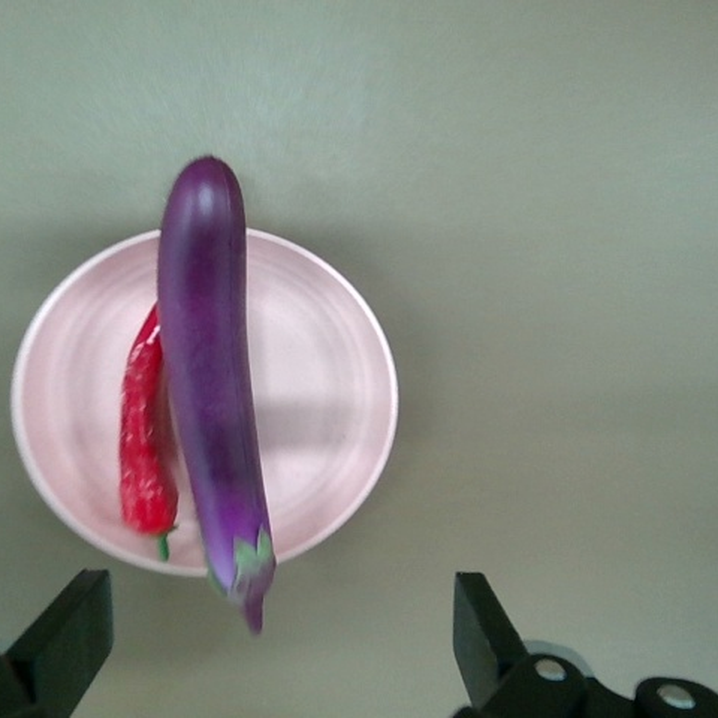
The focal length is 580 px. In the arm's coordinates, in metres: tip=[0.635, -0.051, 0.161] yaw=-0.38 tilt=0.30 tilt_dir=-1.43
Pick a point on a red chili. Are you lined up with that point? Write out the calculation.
Red chili: pixel (148, 492)
Spot straight below the gripper: (255, 370)
Gap right in the picture ≈ -0.062 m
Gap up in the picture ≈ -0.059 m
Picture right, in the arm's axes = (cos(yaw), sin(yaw)) = (cos(-0.38), sin(-0.38)) = (0.929, -0.371)
Picture up, in the arm's axes = (-sin(yaw), cos(yaw)) = (0.371, 0.929)
Move = gap right × picture right + gap up × picture up = -0.062 × (0.929, -0.371) + (-0.059) × (0.371, 0.929) = (-0.079, -0.032) m
New position = tip + move = (0.635, -0.051) + (-0.079, -0.032) = (0.556, -0.083) m
Length of the move = √((-0.079)² + (-0.032)²) = 0.085 m
Lined up (within 0.02 m)? 0.085 ≥ 0.02, so no
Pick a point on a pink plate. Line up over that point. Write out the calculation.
Pink plate: pixel (322, 359)
Spot straight below the gripper: (255, 370)
Gap right in the picture ≈ 0.038 m
Gap up in the picture ≈ 0.004 m
Picture right, in the arm's axes = (cos(yaw), sin(yaw)) = (cos(-0.38), sin(-0.38)) = (0.929, -0.371)
Picture up, in the arm's axes = (-sin(yaw), cos(yaw)) = (0.371, 0.929)
Move = gap right × picture right + gap up × picture up = 0.038 × (0.929, -0.371) + 0.004 × (0.371, 0.929) = (0.037, -0.010) m
New position = tip + move = (0.635, -0.051) + (0.037, -0.010) = (0.672, -0.061) m
Length of the move = √(0.037² + (-0.010)²) = 0.038 m
Lined up before the move (within 0.02 m)? 0.038 ≥ 0.02, so no
